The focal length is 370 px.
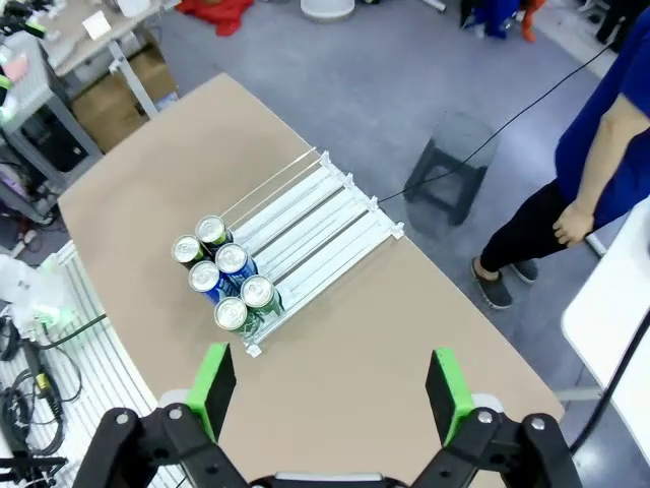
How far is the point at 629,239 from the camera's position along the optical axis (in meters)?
0.717

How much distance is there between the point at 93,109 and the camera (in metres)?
1.598

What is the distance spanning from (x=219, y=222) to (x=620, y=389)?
0.935 m

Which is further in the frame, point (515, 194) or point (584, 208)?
point (515, 194)

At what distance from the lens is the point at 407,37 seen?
220.3cm

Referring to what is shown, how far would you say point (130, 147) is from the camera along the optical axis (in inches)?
33.47

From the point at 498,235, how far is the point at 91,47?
1.902 meters

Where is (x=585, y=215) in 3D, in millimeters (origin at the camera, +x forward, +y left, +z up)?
(750, -656, 95)

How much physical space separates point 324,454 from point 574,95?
277.1cm

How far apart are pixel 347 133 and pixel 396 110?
0.337 metres

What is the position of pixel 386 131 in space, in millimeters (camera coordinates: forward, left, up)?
(1917, -341, 666)

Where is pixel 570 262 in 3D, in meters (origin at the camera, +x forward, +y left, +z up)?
(1.560, -1.246, -0.050)

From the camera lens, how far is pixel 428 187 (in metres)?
1.762

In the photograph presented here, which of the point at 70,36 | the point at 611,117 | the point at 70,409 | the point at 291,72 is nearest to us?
the point at 611,117

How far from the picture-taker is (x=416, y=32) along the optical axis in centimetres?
222.8

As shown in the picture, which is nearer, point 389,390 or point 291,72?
point 389,390

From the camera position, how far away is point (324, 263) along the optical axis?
27.87 inches

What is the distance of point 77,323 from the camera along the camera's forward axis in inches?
32.12

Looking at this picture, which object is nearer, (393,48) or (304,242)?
(304,242)

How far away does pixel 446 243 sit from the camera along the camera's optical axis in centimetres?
167.9

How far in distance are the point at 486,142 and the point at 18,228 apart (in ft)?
8.736

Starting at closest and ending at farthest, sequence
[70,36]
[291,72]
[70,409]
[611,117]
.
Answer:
[611,117], [70,409], [70,36], [291,72]

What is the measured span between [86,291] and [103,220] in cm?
22.7
